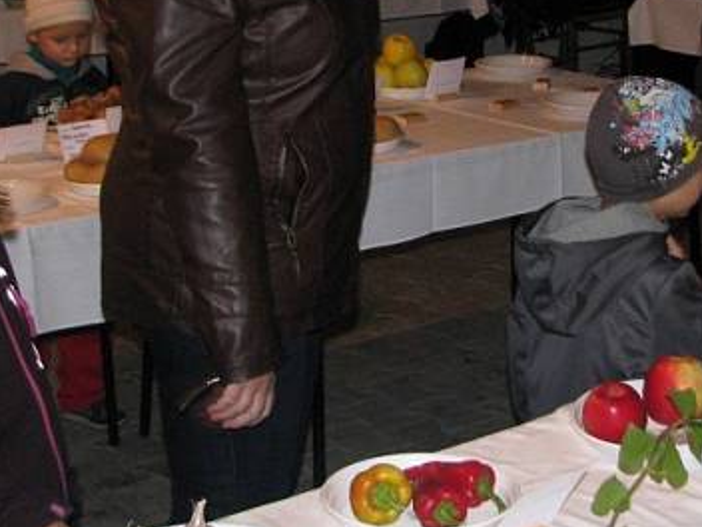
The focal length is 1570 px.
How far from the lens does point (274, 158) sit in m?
1.87

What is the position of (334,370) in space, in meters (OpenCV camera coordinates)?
(-0.04, 0.28, 4.25)

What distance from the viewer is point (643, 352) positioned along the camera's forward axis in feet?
6.81

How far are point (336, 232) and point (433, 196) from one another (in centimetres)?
157

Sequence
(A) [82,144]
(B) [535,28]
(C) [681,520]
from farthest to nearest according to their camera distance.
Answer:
(B) [535,28], (A) [82,144], (C) [681,520]

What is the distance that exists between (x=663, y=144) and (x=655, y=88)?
0.08 m

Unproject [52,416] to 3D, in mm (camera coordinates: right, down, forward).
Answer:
(-348, 177, 1883)

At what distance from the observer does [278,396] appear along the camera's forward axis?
6.55 feet

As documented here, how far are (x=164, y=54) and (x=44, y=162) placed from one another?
1.70 metres

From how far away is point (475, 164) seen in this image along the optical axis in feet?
11.7

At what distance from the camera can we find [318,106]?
187cm

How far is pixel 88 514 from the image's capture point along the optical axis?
11.2 feet

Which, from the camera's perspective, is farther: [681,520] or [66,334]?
[66,334]

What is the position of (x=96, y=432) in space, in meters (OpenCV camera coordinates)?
(-0.61, 0.40, 3.86)

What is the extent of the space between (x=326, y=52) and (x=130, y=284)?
1.24 feet

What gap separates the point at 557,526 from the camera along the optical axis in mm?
1682

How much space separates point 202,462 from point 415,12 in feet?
18.1

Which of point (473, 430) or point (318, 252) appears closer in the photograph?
point (318, 252)

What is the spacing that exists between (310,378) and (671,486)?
52cm

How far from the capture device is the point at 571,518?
170 centimetres

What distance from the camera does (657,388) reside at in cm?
184

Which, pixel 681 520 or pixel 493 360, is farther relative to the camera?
pixel 493 360

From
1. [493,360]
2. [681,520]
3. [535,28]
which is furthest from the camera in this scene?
[535,28]
